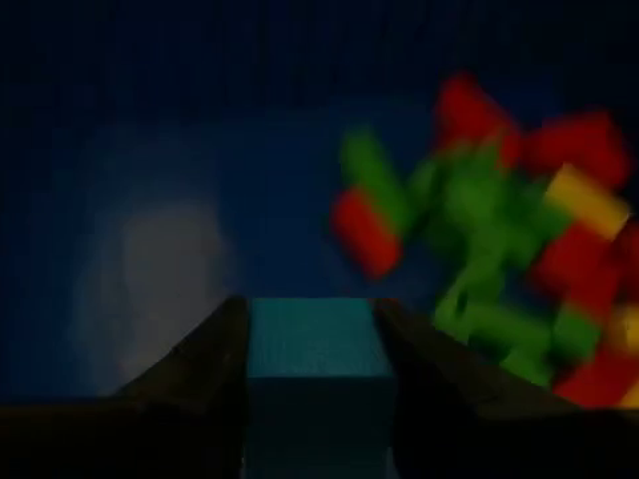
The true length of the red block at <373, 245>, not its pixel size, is 6.6 cm.
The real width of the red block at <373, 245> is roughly 3.2 cm.
